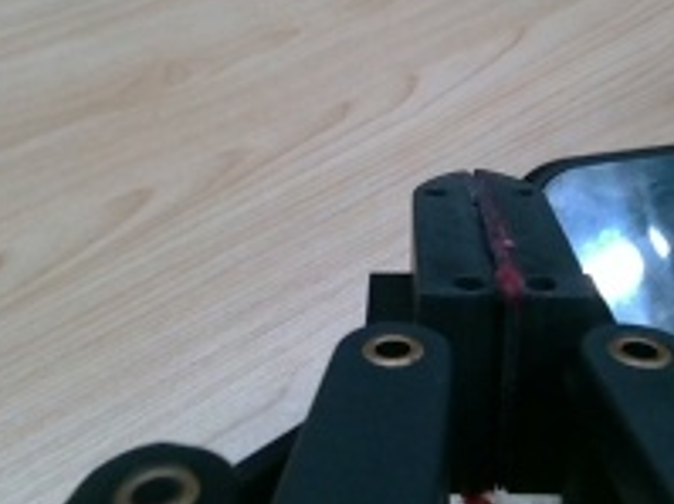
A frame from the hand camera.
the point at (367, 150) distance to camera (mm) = 272
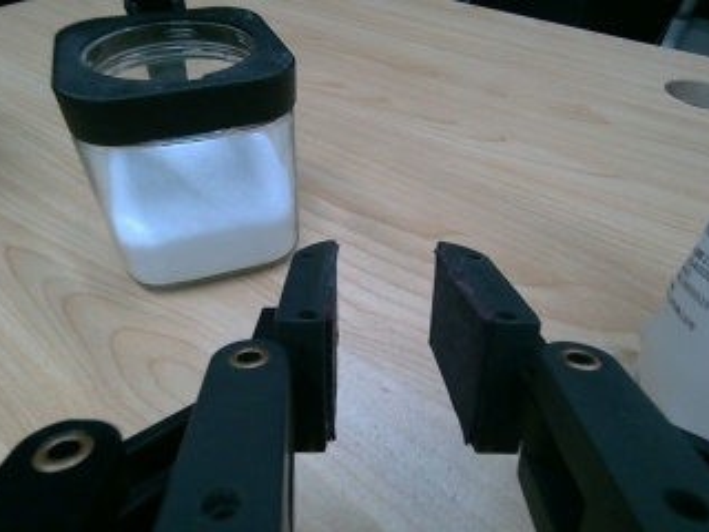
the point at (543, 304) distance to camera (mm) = 193
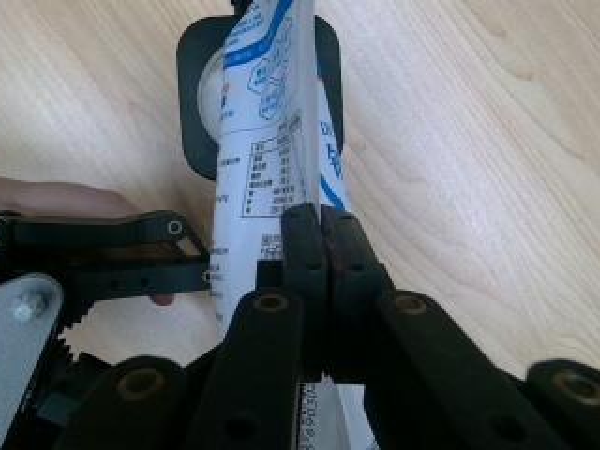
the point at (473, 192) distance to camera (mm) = 278
